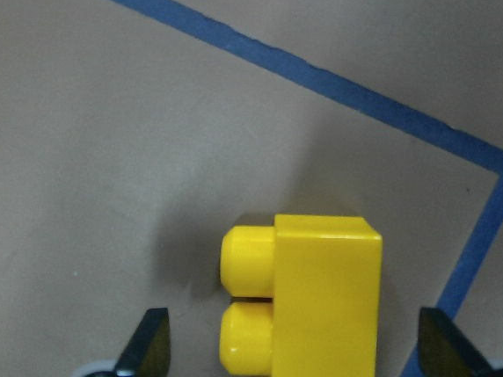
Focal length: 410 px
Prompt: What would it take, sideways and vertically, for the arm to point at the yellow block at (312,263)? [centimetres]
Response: right: 0.4 centimetres, then up: 2.5 centimetres

